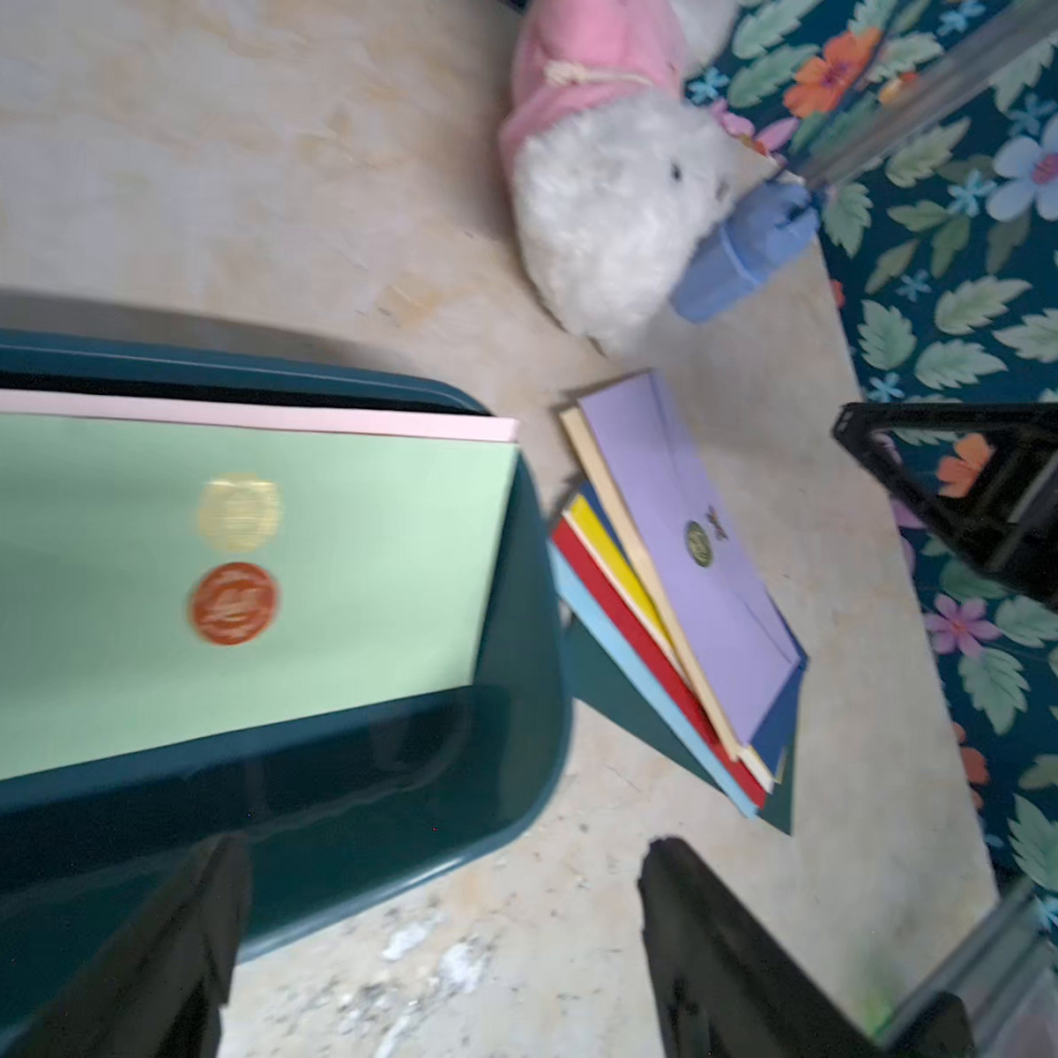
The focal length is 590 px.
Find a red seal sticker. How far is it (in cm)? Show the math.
Pixel: (231, 604)
Endpoints: (206, 576), (261, 631)
Span in the image = sqrt((261 - 206)^2 + (631 - 576)^2) = 78 px
Physical span: about 2.6 cm
Distance = focal length * physical span / span in the image = 590 * 2.6 / 78 = 19.7 cm
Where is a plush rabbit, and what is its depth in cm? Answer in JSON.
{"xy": [619, 160], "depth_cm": 29.4}
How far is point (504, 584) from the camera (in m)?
0.26
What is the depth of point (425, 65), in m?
0.38
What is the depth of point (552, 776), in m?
0.23
